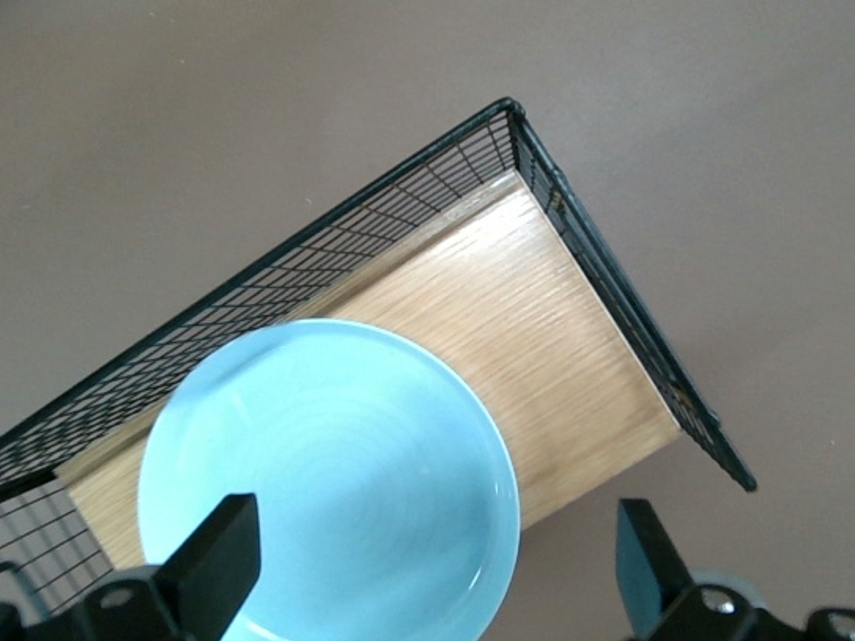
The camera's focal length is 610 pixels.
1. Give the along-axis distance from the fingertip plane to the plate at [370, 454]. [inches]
4.9
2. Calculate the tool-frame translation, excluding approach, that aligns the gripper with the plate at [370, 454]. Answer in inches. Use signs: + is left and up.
1.7, -1.2
